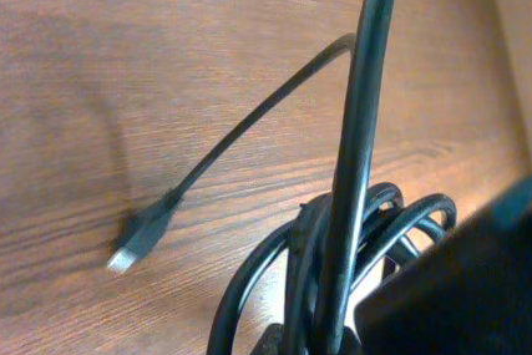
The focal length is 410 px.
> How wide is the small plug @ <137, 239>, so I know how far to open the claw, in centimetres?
The real-world width of the small plug @ <137, 239> is close to 2.0 centimetres.
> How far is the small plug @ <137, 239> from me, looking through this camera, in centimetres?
Measured from the camera, the small plug @ <137, 239> is 22.8 centimetres away.
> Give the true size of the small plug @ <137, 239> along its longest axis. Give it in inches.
The object referred to as the small plug @ <137, 239> is roughly 2.2 inches long.
